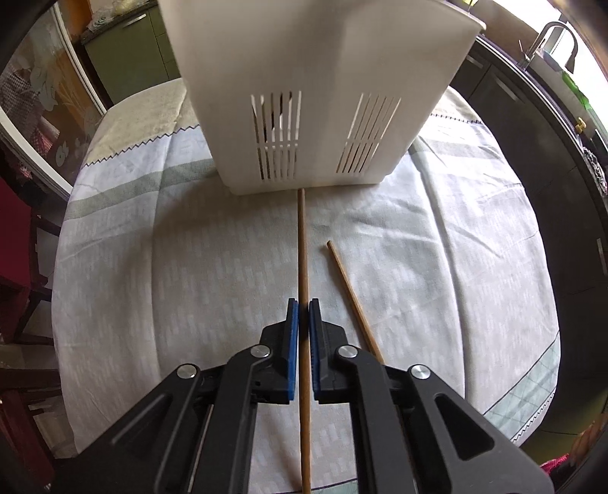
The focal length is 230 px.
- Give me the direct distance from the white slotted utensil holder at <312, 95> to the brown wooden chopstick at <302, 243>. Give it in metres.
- Roughly 0.08 m.
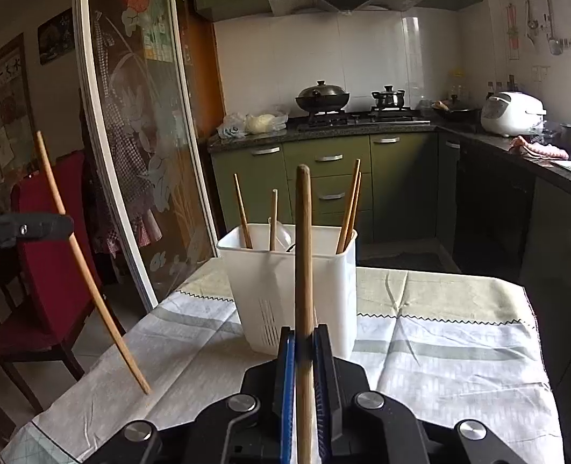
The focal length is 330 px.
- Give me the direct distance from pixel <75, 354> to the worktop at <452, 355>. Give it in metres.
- Roughly 1.85 m.
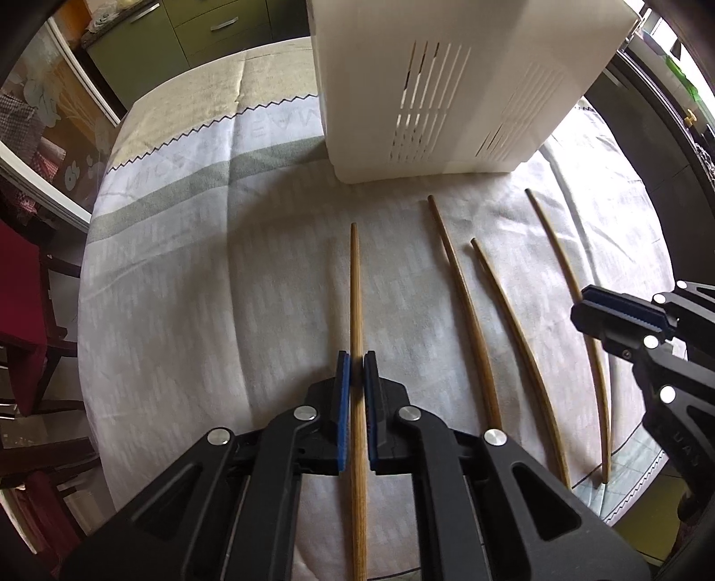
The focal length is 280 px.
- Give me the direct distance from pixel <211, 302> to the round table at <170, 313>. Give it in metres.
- Roughly 0.03 m.
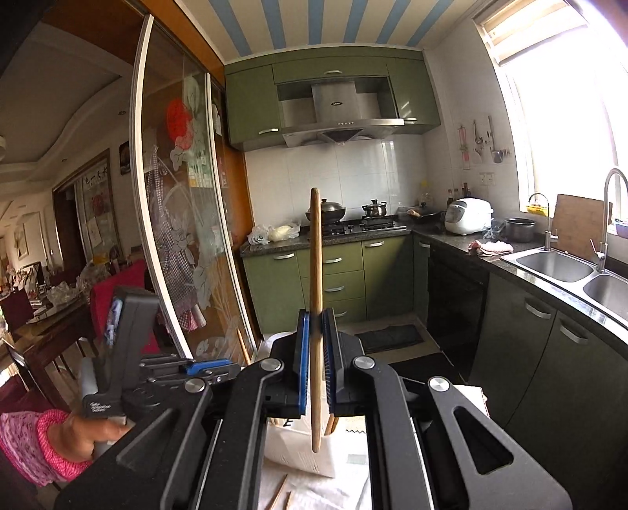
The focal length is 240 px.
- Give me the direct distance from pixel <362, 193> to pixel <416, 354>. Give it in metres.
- Roughly 1.45 m.
